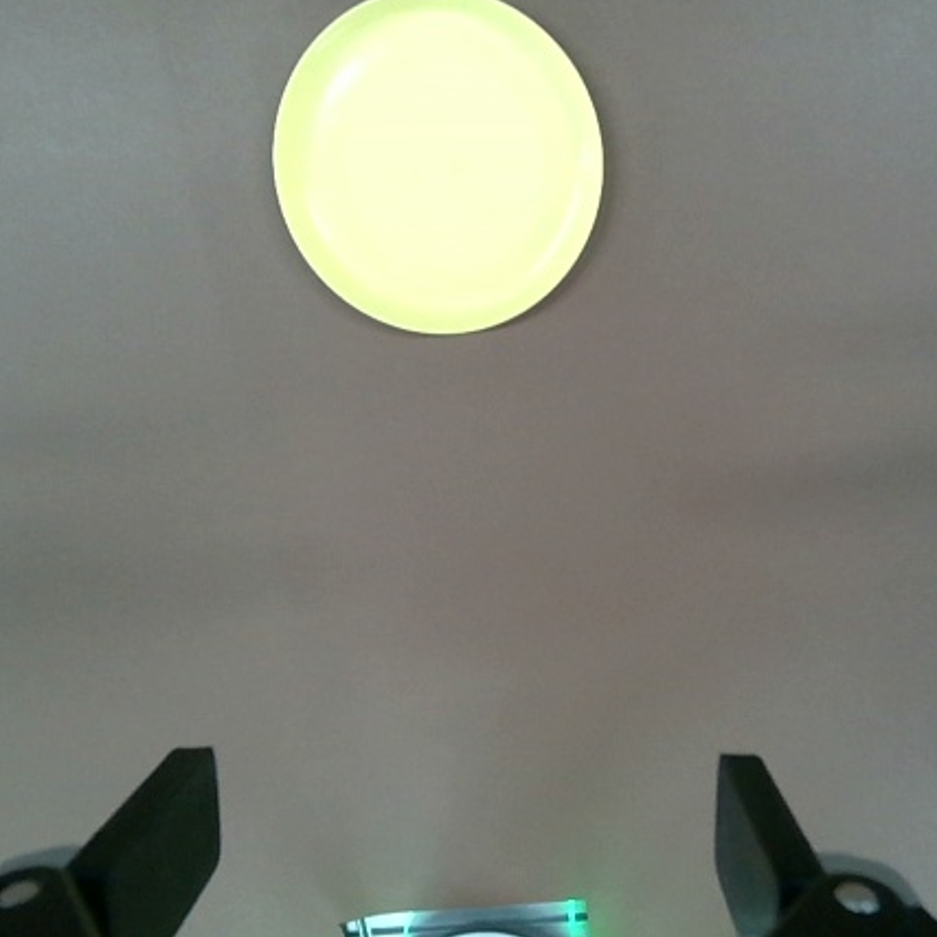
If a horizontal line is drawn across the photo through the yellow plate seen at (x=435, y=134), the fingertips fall below it.
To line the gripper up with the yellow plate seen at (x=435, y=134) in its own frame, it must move 209 mm up.
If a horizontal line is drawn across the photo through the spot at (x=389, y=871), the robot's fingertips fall above it.
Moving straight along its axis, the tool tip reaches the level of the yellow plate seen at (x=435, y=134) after 342 mm.
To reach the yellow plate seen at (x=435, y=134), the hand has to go left.
